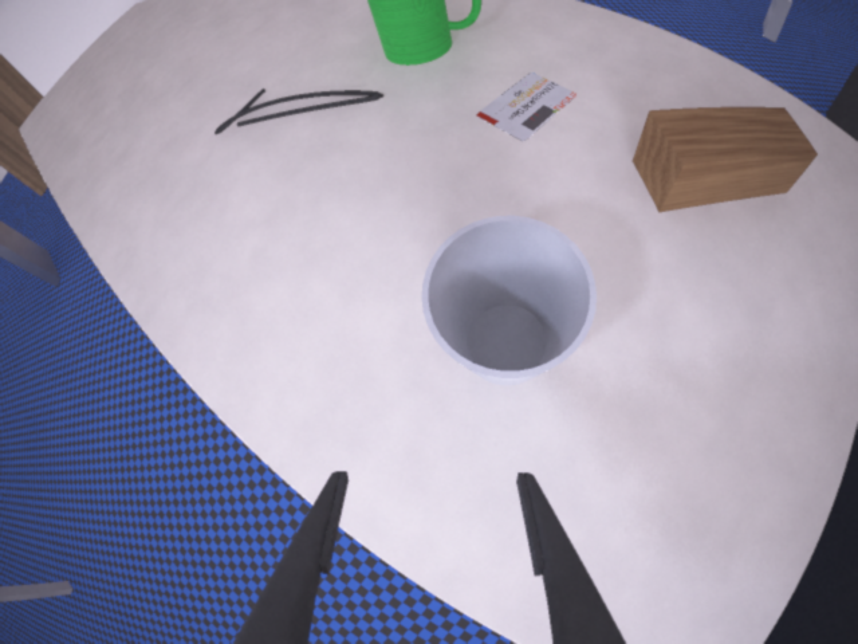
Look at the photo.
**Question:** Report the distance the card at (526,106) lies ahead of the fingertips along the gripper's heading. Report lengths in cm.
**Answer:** 28.5 cm

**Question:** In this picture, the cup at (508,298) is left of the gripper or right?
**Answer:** right

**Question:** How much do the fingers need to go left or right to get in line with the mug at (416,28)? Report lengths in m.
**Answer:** left 0.018 m

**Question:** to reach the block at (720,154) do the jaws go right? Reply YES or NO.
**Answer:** YES

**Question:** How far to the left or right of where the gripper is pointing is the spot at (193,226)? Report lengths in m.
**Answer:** left 0.235 m

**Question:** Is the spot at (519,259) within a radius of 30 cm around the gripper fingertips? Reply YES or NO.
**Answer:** YES

